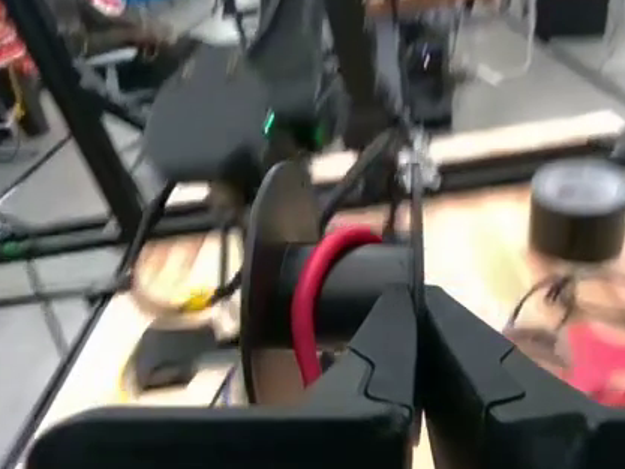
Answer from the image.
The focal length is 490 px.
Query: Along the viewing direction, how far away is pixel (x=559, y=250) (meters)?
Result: 0.500 meters
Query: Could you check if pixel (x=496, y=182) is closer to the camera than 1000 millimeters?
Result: yep
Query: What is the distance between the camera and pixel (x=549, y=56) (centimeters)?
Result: 329.9 centimeters
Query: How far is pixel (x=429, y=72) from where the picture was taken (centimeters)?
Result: 262.2 centimeters
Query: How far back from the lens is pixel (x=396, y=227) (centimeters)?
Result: 63.7 centimeters
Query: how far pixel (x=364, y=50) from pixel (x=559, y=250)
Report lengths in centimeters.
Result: 31.1 centimeters
